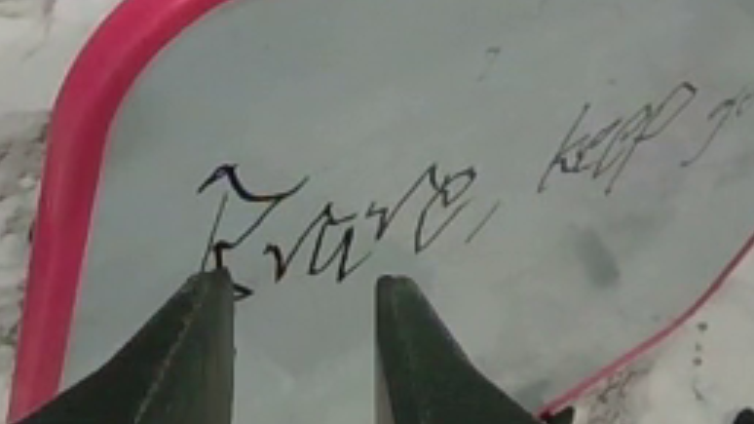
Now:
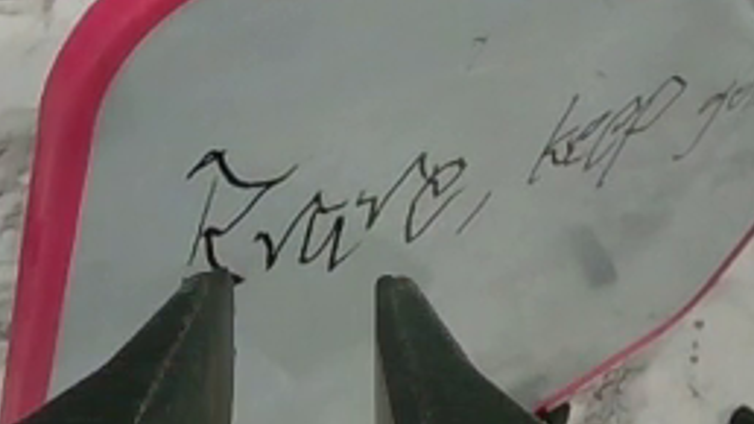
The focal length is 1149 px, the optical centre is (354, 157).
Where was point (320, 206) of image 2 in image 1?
[330, 218]
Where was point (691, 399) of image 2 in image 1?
[694, 401]
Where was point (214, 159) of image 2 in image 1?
[225, 173]
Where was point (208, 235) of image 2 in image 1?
[218, 248]
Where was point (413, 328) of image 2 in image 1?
on the gripper
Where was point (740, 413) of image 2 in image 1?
[744, 416]
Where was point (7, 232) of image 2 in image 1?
[8, 236]
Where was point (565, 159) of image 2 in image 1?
[574, 167]
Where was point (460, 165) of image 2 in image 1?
[470, 175]
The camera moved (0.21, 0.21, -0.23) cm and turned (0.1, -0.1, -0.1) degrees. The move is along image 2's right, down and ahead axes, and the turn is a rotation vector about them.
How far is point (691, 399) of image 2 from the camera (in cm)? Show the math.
Same point in image 1: (694, 401)
Lens distortion: small
Corrected for the turn = (694, 401) rotated by (-0.1, 0.1, 0.1) degrees = (696, 404)
Shift in x = 696 - 691 = 5 px, too small to triangulate
Depth: about 52.6 cm
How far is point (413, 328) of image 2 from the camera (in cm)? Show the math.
Same point in image 1: it moves with the camera, so can't triangulate
Depth: about 12.3 cm
